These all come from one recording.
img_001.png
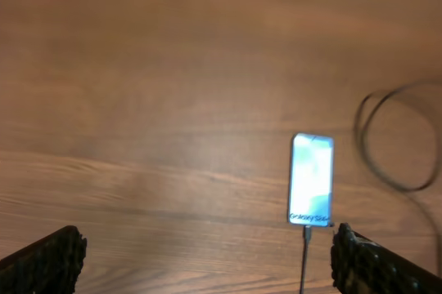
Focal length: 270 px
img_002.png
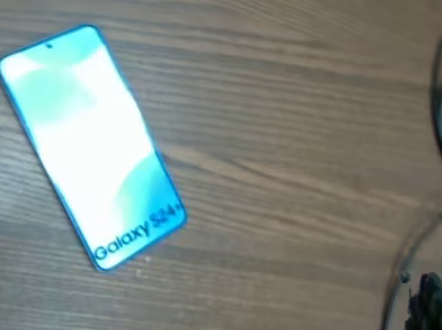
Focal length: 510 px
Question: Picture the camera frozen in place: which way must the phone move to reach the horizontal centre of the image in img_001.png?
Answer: left

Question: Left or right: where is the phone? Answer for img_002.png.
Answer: left

